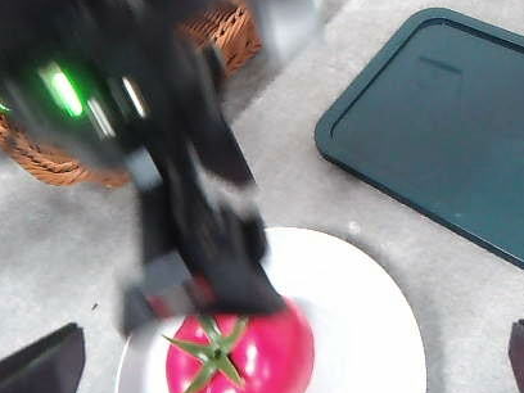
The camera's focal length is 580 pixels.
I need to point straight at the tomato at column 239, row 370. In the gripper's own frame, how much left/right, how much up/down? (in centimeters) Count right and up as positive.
-3.0, -11.6
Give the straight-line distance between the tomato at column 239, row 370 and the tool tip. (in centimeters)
18.6
